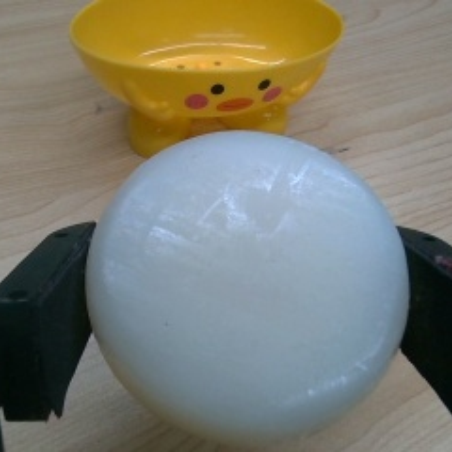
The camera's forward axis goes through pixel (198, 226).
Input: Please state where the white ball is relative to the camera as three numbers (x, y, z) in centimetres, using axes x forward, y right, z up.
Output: (7.5, 0.9, -0.9)
